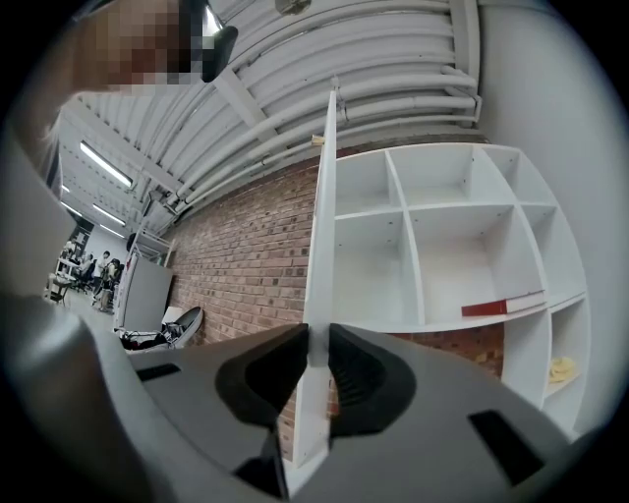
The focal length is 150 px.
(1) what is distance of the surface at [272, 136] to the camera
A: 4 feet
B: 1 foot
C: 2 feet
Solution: A: 4 feet
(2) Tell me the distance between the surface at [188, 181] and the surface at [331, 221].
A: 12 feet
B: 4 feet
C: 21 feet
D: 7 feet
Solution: D: 7 feet
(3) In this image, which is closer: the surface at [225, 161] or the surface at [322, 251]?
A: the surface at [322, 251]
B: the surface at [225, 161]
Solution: A: the surface at [322, 251]
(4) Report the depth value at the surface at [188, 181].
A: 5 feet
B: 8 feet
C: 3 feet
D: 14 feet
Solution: A: 5 feet
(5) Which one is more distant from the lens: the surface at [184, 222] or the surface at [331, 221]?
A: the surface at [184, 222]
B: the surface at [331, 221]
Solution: A: the surface at [184, 222]
